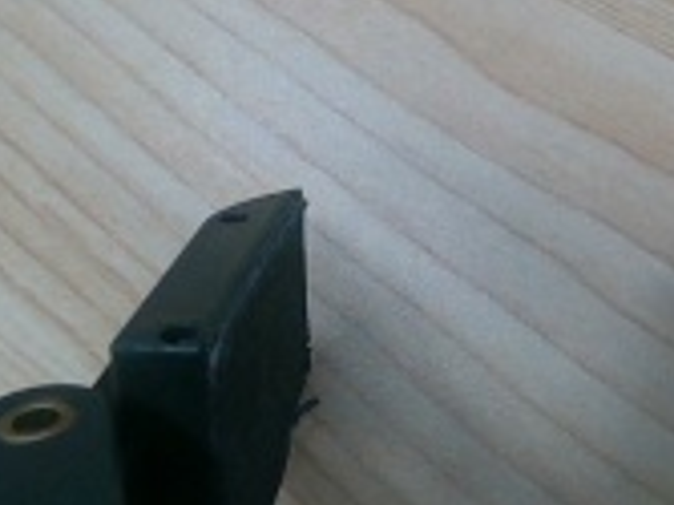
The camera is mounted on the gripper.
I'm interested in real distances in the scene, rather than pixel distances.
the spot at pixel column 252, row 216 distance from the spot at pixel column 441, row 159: 4.2 cm
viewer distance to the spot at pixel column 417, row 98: 13.0 cm
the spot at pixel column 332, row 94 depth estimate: 13.1 cm
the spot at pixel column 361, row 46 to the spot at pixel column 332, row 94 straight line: 1.0 cm
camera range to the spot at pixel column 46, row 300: 12.1 cm
